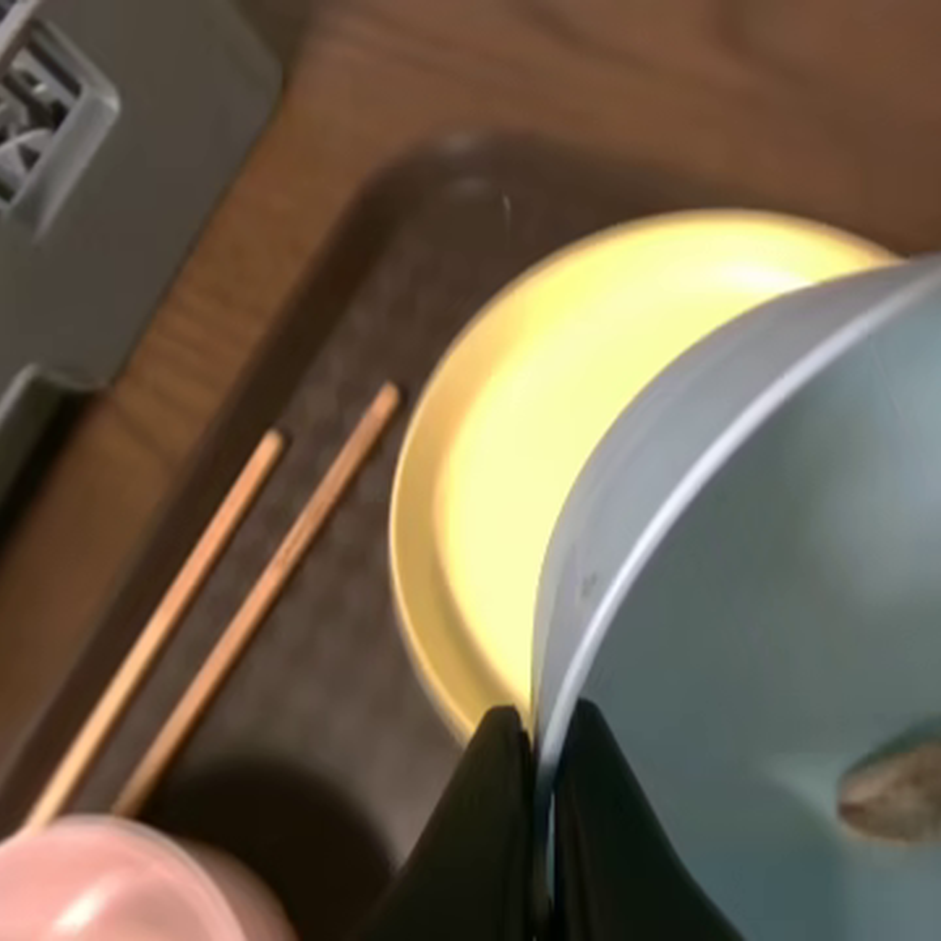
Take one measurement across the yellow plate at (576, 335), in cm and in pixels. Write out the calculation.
Physical span ≈ 16.7 cm
Opposite edges: (406, 636), (742, 213)
Span in the image = √((742 − 406)² + (636 − 213)²) = 540 px
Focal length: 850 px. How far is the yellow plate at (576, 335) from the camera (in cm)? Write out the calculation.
Distance from the camera = focal length × physical span ÷ span in the image = 850 × 16.7 ÷ 540 = 26.3 cm
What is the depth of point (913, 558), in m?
0.138
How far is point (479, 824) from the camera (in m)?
0.067
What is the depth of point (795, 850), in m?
0.142
